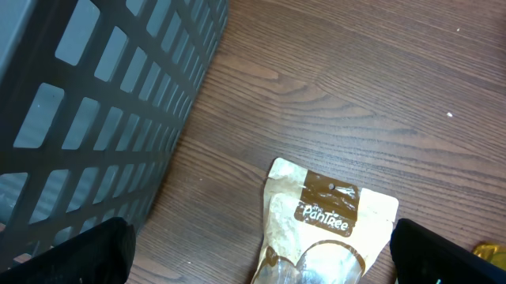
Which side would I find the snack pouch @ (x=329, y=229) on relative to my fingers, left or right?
Right.
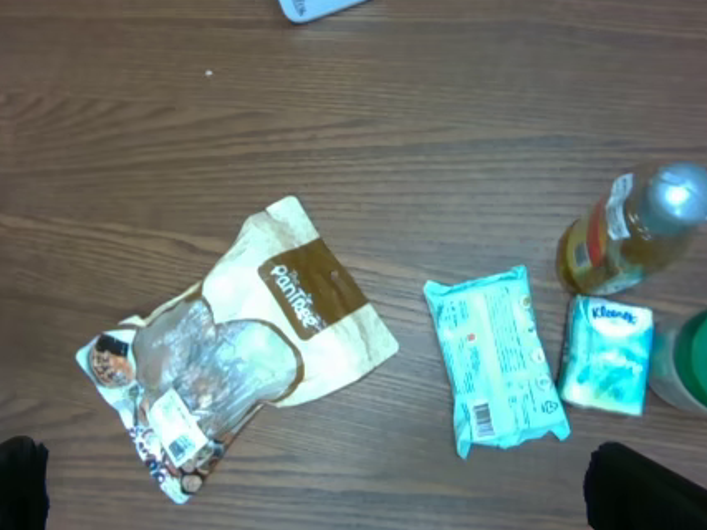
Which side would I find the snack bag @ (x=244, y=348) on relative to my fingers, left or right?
Left.
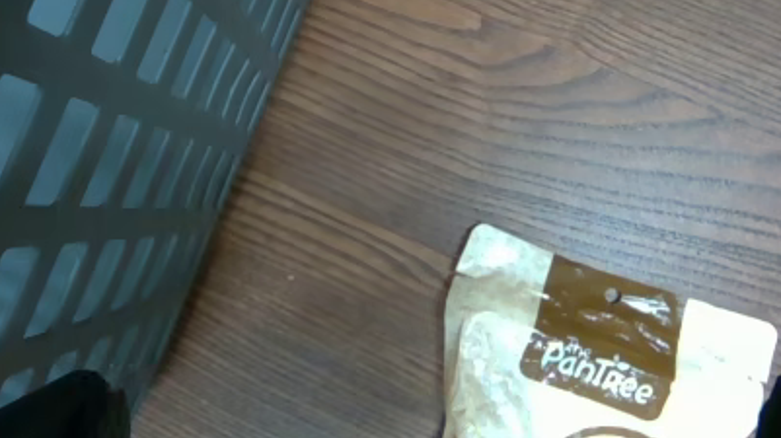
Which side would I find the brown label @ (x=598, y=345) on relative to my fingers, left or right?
Right.
